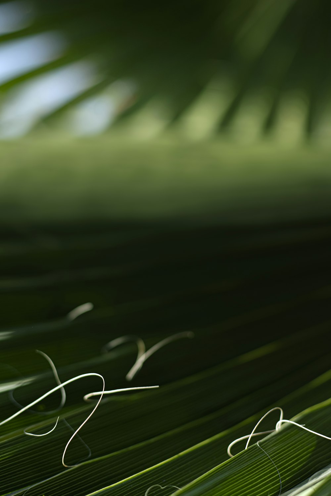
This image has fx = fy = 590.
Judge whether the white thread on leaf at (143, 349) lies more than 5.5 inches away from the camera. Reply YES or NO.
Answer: YES
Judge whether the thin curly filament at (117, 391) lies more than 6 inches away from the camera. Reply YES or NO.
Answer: YES
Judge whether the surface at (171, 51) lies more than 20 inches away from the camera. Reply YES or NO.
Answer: NO
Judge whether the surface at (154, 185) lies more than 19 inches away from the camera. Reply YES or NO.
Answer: NO
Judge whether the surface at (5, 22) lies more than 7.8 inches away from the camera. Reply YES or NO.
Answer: YES
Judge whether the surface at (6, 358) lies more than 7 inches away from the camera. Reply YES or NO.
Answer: YES
